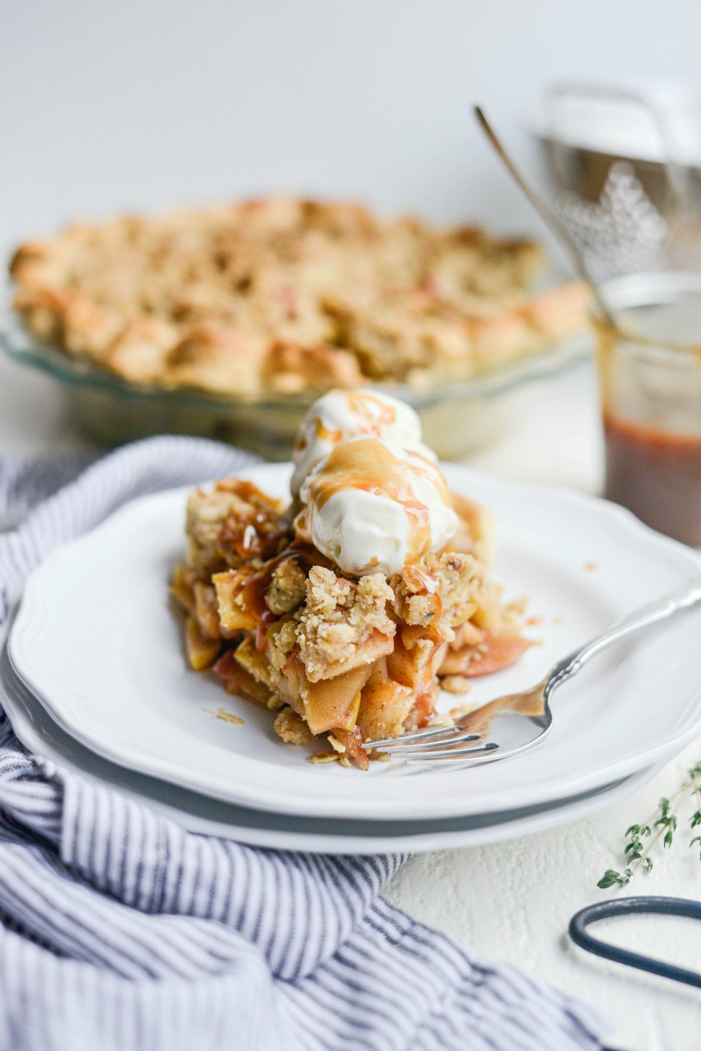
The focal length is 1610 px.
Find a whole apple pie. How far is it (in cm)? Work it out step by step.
Pixel: (288, 300)
Opposite edges: (15, 291), (582, 304)
Span in the image = √((582 − 15)² + (304 − 291)²) = 567 px
Actual span ≈ 26.2 cm
Distance = focal length × actual span / span in the image = 1610 × 26.2 / 567 = 74.4 cm
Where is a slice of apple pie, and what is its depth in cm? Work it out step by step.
Pixel: (345, 583)
Opposite edges: (342, 760), (351, 391)
Span in the image = √((351 − 342)² + (760 − 391)²) = 369 px
Actual span ≈ 10.4 cm
Distance = focal length × actual span / span in the image = 1610 × 10.4 / 369 = 45.4 cm
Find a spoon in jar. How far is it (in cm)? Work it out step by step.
Pixel: (548, 220)
Opposite edges: (474, 109), (621, 333)
Span in the image = √((621 − 474)² + (333 − 109)²) = 268 px
Actual span ≈ 10.1 cm
Distance = focal length × actual span / span in the image = 1610 × 10.1 / 268 = 60.7 cm
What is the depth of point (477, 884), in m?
0.421
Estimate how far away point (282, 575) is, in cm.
45.4
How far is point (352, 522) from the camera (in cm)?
43.7
